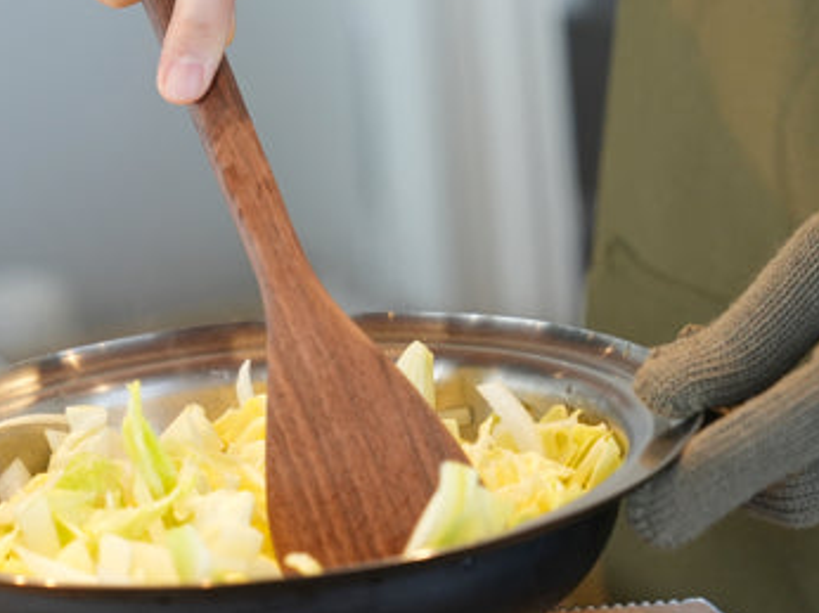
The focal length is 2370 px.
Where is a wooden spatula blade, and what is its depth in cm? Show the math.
Pixel: (349, 453)
Edges: (332, 334), (358, 562)
Span in pixels = √((358 − 332)² + (562 − 334)²) = 229 px
Real span ≈ 6.4 cm
Distance from the camera = focal length × real span / span in pixels = 2370 × 6.4 / 229 = 66.2 cm
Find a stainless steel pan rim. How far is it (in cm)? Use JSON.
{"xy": [237, 342], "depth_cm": 77.6}
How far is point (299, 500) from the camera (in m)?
0.66
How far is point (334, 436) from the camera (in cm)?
67.1
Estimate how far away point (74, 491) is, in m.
0.69
